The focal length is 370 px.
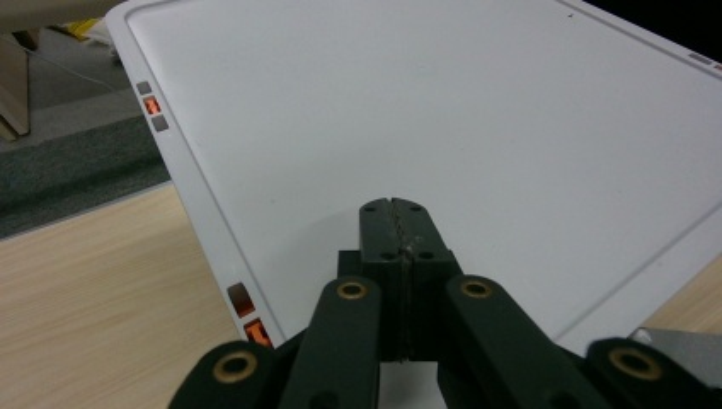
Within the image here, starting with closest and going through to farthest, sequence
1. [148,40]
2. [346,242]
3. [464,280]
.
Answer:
[464,280], [346,242], [148,40]

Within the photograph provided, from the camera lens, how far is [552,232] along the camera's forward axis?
12.1 centimetres

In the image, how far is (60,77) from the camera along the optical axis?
4.640 feet

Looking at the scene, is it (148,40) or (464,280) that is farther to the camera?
(148,40)

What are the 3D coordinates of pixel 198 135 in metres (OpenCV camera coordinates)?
(-0.062, -0.027, 0.141)

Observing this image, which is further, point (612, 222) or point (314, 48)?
point (314, 48)

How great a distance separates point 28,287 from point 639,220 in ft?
1.251

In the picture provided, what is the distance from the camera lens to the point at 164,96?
153mm

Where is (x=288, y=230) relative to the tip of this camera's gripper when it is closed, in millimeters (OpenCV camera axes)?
(-33, 1, 5)

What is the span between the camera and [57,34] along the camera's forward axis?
1580 mm

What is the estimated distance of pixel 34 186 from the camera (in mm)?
1089

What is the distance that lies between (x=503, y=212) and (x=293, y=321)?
72 mm

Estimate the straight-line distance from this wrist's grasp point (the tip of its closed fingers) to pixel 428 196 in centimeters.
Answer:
1.6

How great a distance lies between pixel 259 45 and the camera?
0.599 ft

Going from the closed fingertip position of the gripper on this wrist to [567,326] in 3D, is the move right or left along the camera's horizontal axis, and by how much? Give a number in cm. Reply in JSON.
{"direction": "right", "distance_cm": 4.3}

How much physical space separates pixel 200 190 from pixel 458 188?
85mm

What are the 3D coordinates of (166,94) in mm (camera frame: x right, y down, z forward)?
(-81, -46, 153)

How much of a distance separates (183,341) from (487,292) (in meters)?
0.253

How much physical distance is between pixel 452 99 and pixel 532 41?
2.55 inches

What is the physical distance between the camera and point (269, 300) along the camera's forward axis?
0.336 feet

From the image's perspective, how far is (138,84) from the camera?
15.6 cm

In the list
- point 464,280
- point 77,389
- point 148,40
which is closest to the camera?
point 464,280

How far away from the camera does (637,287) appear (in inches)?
4.25

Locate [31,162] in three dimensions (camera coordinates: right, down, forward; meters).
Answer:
(-1.030, -0.133, 1.146)

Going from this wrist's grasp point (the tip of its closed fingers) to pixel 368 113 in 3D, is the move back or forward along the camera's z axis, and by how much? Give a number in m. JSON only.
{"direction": "forward", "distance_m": 0.041}

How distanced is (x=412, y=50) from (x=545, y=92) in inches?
2.57
